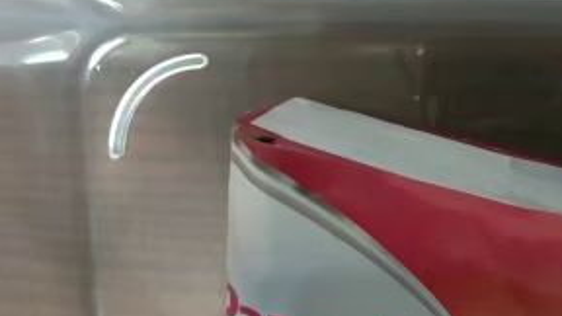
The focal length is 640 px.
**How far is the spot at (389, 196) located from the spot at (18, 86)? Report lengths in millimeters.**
It comes to 99 mm.

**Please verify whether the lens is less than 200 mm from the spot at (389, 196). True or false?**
true

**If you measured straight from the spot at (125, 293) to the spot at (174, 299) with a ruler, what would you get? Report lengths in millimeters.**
I get 12 mm.

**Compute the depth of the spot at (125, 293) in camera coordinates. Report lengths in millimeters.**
Around 155 mm.

